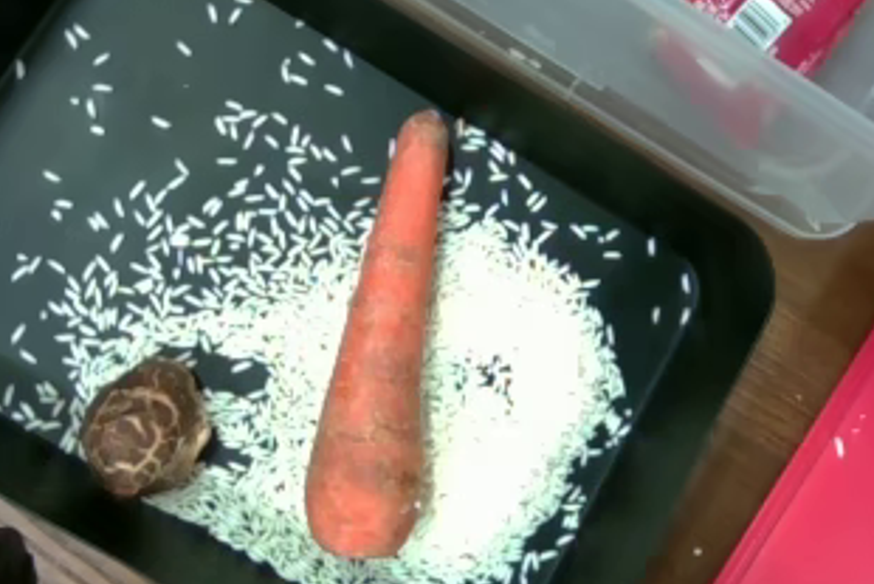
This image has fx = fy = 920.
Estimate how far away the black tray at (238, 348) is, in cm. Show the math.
Real size ≈ 18.9 cm
Endpoints: (118, 553), (427, 31)
Size in pixels = √((427 - 118)² + (553 - 31)²) = 607 px
Depth = focal length · real size / size in pixels = 920 · 18.9 / 607 = 28.6 cm
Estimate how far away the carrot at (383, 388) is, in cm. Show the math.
Real size ≈ 14.6 cm
Endpoints: (350, 557), (438, 117)
Size in pixels = √((438 - 350)² + (557 - 117)²) = 449 px
Depth = focal length · real size / size in pixels = 920 · 14.6 / 449 = 29.9 cm
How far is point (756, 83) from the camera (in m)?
0.24
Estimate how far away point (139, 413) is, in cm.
27.8
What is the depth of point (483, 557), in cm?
31.5
